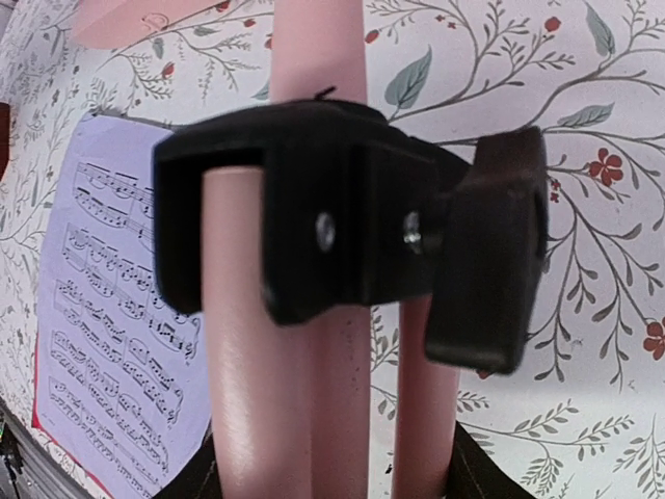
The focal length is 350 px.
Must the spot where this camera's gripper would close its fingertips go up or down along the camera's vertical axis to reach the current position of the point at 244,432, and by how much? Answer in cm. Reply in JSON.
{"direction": "up", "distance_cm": 2.6}

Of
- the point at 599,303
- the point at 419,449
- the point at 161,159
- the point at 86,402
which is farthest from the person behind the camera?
the point at 86,402

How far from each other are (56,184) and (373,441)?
29.9cm

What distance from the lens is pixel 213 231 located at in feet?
0.144

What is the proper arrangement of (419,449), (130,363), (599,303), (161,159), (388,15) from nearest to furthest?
1. (161,159)
2. (419,449)
3. (599,303)
4. (388,15)
5. (130,363)

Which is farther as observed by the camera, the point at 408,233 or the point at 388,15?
the point at 388,15

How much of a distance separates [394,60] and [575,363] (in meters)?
0.149

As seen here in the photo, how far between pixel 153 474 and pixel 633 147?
33.1 centimetres

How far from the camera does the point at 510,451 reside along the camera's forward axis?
12.2cm

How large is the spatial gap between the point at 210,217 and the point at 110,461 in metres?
0.289

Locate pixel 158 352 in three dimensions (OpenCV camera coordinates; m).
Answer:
(-0.102, 0.061, 0.182)

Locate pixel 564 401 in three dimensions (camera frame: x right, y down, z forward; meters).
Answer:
(0.095, 0.063, 0.115)

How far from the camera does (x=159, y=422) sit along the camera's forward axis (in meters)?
0.184

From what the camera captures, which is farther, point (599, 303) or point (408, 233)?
point (599, 303)

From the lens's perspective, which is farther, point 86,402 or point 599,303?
point 86,402

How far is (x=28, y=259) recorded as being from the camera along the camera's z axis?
253 mm

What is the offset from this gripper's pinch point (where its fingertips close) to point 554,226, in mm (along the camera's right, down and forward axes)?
(84, -61, 26)

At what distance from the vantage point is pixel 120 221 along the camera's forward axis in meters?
0.195

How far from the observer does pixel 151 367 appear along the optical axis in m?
0.186

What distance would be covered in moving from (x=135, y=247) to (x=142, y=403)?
10.0cm

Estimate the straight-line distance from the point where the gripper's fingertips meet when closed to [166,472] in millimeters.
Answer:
173

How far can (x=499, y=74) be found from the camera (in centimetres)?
12.5

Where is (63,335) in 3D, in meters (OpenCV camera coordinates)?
(-0.219, 0.071, 0.223)

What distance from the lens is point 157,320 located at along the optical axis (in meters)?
0.181

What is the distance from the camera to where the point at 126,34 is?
0.615 ft

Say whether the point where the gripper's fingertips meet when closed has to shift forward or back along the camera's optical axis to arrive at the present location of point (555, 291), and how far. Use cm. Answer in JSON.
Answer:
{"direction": "forward", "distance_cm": 2.5}

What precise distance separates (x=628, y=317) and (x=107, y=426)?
0.325 m
